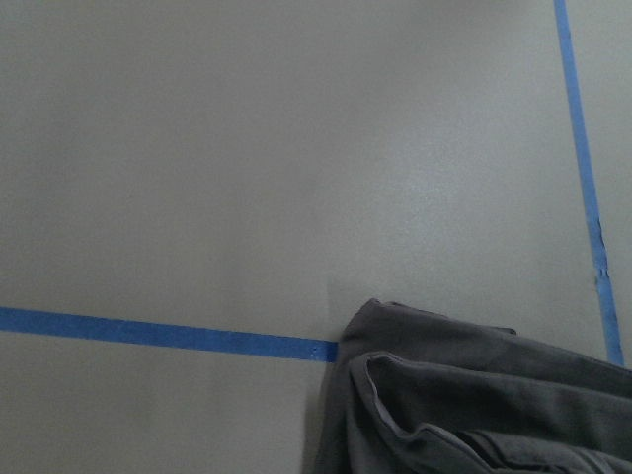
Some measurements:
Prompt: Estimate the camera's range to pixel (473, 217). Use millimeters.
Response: approximately 264 millimeters

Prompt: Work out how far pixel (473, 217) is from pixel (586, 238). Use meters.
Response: approximately 0.073 meters

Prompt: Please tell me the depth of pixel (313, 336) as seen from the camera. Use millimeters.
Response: approximately 221 millimeters

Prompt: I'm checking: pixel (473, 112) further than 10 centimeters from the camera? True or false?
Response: true

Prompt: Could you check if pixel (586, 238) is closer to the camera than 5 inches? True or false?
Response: false

